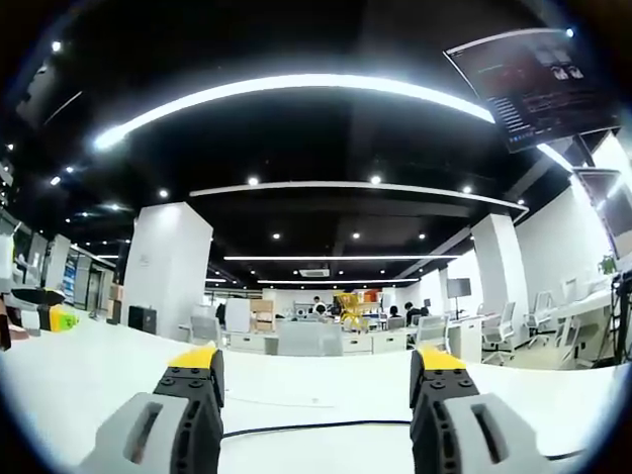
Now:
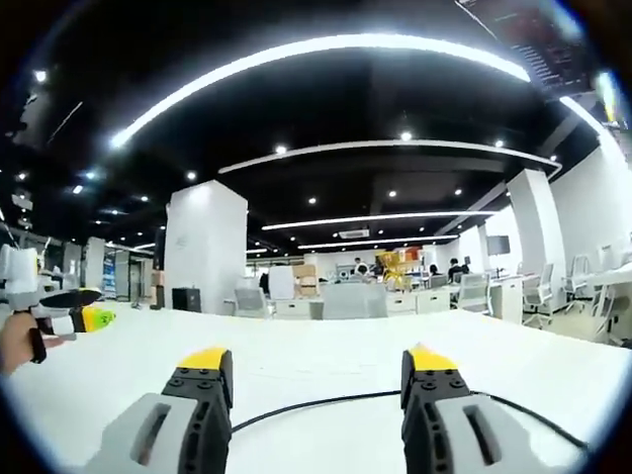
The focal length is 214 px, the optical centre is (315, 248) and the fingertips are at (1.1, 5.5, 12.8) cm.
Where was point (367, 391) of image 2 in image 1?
[338, 420]
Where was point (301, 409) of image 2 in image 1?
[276, 432]
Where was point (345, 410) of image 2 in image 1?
[319, 435]
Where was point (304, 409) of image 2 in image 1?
[279, 432]
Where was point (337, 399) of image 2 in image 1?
[309, 426]
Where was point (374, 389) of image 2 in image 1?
[345, 419]
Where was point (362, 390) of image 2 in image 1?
[332, 420]
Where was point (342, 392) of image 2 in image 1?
[312, 421]
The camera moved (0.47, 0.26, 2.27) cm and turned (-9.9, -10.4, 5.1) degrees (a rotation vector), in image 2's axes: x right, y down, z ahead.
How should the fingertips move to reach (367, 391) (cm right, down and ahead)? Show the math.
Same point in image 1: (338, 420)
Lens distortion: too large to triangulate
Estimated depth ≈ 27.5 cm
Right of the camera ≈ 8.2 cm
Down from the camera ≈ 22.5 cm
From the fingertips = (right, down, depth) - fingertips = (8.2, 22.5, 27.5) - (1.1, 5.5, 12.8) = (7.1, 17.0, 14.7) cm
Is that point where the fingertips would close? no
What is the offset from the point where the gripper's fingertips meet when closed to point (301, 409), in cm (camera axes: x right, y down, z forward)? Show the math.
Same point in image 1: (276, 432)
Lens distortion: too large to triangulate
Estimated depth ≈ 23.4 cm
Right of the camera ≈ -1.9 cm
Down from the camera ≈ 22.3 cm
From the fingertips = (right, down, depth) - fingertips = (-1.9, 22.3, 23.4) - (1.1, 5.5, 12.8) = (-3.0, 16.8, 10.6) cm
Is that point where the fingertips would close? no
